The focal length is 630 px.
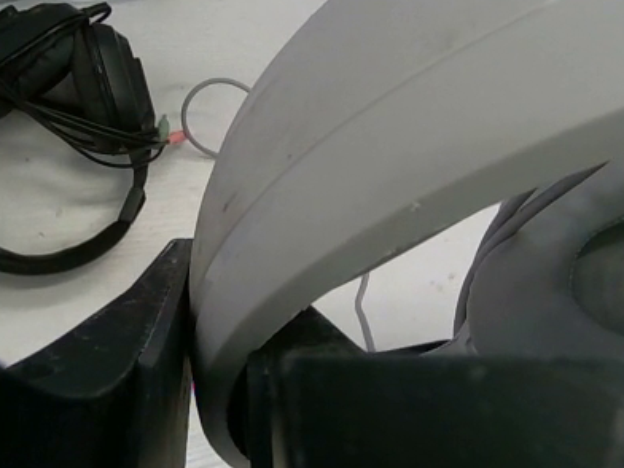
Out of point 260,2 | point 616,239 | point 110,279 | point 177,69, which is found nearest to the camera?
point 616,239

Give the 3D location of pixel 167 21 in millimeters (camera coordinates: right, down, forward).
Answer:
(-117, -173, 488)

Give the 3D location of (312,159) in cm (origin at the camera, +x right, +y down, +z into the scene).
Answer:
(0.0, -0.9, 7.9)

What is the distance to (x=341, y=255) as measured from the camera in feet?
0.243

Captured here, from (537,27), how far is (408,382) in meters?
0.047

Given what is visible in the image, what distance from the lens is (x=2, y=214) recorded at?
41.7 cm

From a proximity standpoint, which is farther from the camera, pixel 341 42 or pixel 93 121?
pixel 93 121

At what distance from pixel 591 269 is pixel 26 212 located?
1.242 feet

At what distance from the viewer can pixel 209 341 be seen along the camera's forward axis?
92 mm

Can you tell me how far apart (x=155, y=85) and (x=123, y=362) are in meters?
0.432

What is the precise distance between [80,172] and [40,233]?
5.3 cm

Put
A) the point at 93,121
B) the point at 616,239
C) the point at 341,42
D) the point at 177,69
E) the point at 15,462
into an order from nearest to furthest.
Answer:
the point at 15,462
the point at 341,42
the point at 616,239
the point at 93,121
the point at 177,69

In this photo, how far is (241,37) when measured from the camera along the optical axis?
0.513m

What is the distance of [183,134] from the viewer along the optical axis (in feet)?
1.529

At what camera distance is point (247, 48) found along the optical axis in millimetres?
513

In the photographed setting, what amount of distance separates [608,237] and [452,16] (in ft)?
0.326

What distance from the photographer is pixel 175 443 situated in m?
0.104

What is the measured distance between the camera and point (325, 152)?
0.078 metres

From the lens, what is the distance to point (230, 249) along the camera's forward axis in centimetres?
8.9

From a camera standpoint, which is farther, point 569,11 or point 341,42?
point 341,42

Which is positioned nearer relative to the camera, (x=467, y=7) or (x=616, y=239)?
(x=467, y=7)

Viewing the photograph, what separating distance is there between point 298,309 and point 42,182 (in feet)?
1.315

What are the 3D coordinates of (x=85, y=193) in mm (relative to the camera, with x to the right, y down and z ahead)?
(-166, -29, 442)
